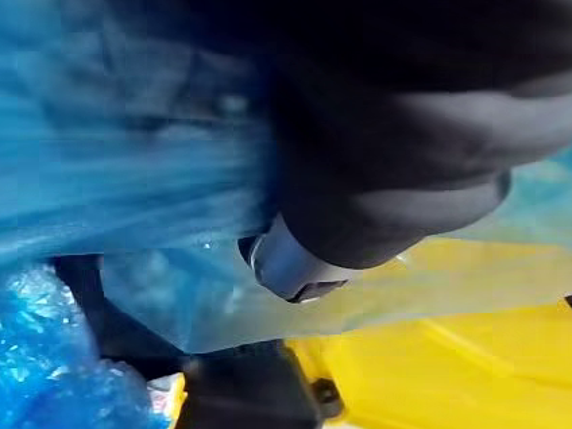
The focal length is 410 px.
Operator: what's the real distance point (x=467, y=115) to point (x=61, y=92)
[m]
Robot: 0.098 metres
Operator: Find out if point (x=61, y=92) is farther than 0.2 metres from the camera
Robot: no
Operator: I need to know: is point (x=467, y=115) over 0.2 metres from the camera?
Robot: no
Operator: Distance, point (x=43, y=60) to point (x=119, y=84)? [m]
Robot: 0.020 metres
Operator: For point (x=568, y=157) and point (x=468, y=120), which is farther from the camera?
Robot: point (x=568, y=157)
